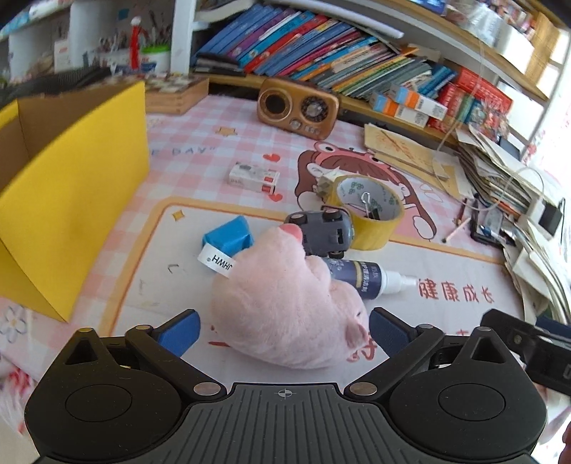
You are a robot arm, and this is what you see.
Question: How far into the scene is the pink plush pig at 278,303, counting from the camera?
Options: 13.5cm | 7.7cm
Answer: 13.5cm

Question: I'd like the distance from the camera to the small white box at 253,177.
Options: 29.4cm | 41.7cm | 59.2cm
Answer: 29.4cm

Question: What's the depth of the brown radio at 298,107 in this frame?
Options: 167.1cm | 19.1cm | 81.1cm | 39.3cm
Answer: 39.3cm

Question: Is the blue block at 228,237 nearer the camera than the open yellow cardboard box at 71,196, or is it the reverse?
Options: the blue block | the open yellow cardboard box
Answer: the open yellow cardboard box

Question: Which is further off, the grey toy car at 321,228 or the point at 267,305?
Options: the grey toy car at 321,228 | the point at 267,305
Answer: the grey toy car at 321,228

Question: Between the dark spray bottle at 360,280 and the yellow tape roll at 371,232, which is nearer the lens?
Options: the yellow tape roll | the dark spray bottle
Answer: the dark spray bottle

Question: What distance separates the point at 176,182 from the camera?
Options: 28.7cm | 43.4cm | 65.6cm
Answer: 28.7cm

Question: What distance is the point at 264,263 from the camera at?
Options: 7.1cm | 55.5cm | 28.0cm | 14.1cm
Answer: 14.1cm

